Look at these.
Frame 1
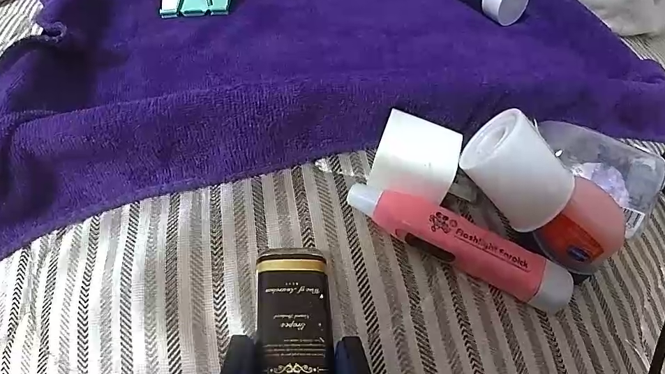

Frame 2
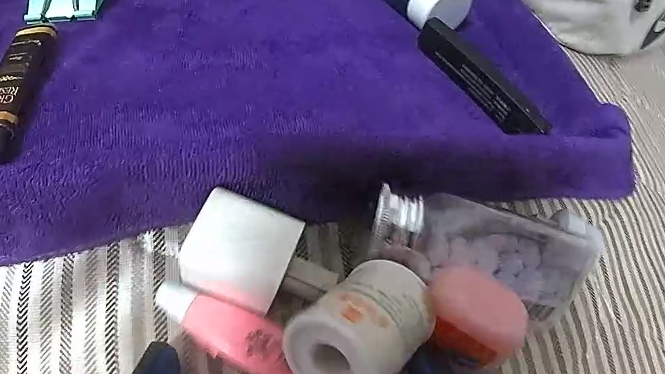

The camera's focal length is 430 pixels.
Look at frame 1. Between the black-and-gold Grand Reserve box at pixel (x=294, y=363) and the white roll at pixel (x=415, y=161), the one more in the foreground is the black-and-gold Grand Reserve box.
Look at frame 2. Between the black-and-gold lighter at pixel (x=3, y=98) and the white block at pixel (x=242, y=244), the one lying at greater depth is the black-and-gold lighter.
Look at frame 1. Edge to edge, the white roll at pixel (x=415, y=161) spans 28 millimeters.
